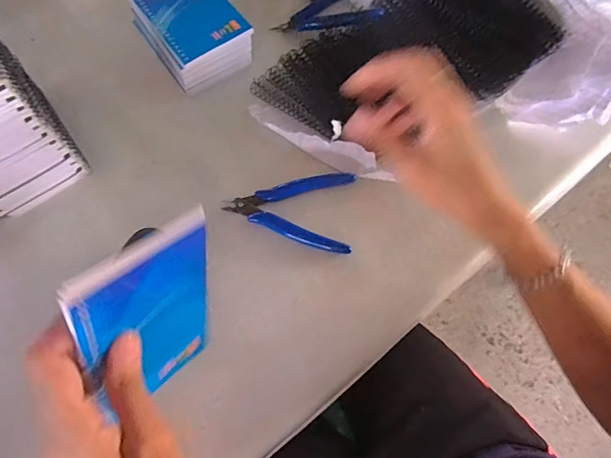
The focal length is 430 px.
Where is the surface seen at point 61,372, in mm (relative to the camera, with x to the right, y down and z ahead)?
(-111, 65, 194)

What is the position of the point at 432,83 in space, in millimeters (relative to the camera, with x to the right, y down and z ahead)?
(88, -101, 295)

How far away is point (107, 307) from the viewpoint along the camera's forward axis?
0.21 metres

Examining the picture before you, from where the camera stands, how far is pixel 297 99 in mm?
444

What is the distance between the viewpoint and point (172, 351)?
0.28 m

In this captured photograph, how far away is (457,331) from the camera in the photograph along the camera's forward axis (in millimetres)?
1117

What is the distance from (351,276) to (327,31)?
0.870 ft

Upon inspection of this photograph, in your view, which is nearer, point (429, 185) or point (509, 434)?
point (429, 185)

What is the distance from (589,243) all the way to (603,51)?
3.161 feet

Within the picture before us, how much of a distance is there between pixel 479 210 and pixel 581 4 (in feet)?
0.88

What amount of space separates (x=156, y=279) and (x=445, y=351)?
0.43m

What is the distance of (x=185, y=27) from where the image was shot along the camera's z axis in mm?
430

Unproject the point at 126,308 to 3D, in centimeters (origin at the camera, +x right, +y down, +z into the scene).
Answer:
(-9.3, 4.2, 22.4)

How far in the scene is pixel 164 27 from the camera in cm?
42.9

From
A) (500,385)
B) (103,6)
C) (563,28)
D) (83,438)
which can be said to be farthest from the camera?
(500,385)

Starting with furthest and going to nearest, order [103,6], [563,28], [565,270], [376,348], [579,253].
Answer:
1. [579,253]
2. [103,6]
3. [563,28]
4. [376,348]
5. [565,270]

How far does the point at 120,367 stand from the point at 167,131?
28.1cm

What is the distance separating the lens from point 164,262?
228 millimetres

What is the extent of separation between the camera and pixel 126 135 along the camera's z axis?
437mm

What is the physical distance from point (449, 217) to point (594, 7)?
0.27 meters

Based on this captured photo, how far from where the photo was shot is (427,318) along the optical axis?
1.14 m

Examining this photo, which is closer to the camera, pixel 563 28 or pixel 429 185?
pixel 429 185

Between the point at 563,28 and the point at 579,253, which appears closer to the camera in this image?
the point at 563,28
